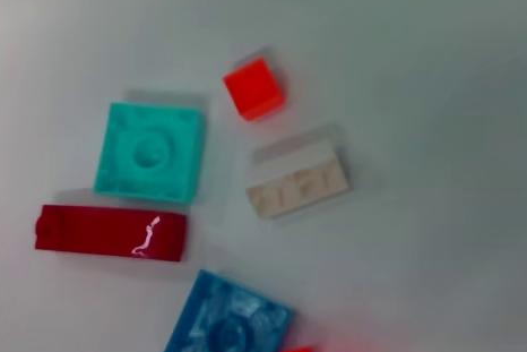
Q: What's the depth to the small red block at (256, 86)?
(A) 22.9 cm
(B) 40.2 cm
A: A
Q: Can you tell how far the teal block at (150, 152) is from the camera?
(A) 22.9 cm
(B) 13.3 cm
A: A
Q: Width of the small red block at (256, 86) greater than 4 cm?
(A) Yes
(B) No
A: B
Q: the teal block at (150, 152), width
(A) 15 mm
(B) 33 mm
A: B
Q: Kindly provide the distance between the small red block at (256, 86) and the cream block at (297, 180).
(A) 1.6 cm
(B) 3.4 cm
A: B
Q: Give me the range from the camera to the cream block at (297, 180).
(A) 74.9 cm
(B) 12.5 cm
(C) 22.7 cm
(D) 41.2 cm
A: C
